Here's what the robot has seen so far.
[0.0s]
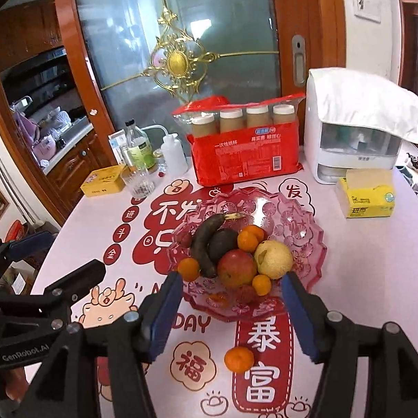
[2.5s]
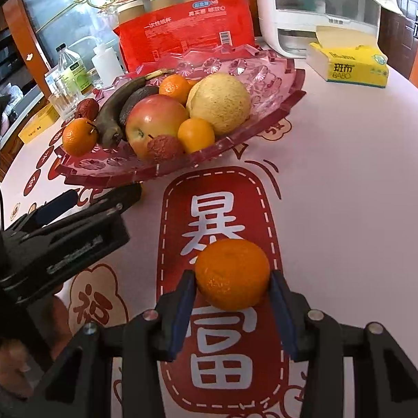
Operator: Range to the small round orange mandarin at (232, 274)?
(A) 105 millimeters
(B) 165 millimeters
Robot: A
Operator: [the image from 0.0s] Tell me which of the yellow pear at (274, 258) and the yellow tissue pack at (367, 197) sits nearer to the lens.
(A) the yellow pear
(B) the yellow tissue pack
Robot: A
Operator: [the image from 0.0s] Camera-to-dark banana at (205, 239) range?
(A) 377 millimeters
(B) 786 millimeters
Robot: A
